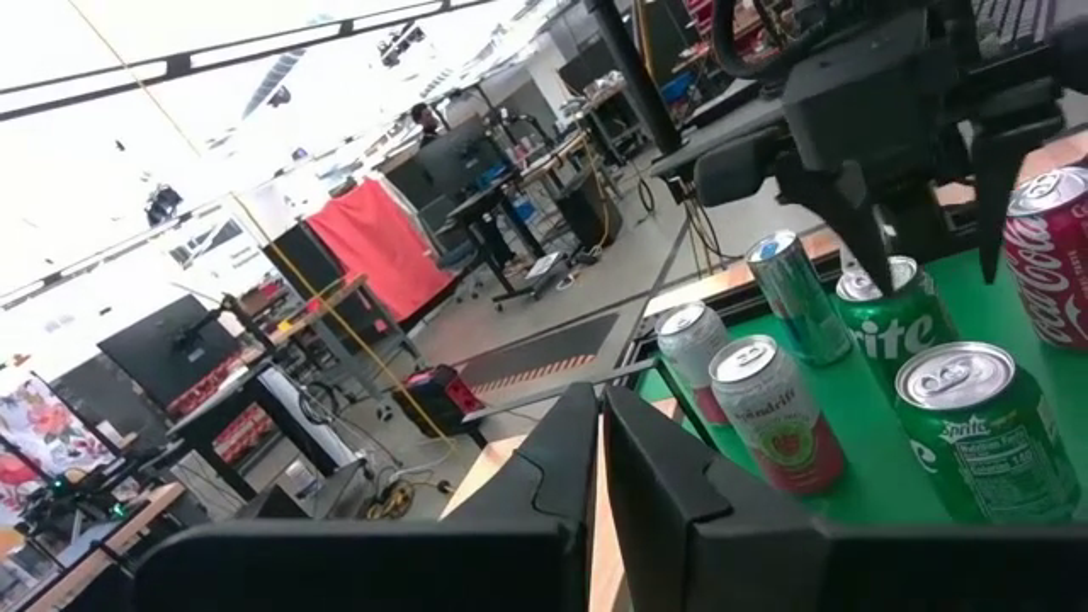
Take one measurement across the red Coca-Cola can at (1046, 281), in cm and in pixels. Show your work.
Actual size ≈ 12.4 cm
Opposite edges: (1046, 174), (1046, 340)
Size in pixels = 340 − 174 = 166 px
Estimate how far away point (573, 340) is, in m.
3.343
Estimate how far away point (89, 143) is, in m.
4.270
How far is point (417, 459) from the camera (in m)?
3.148
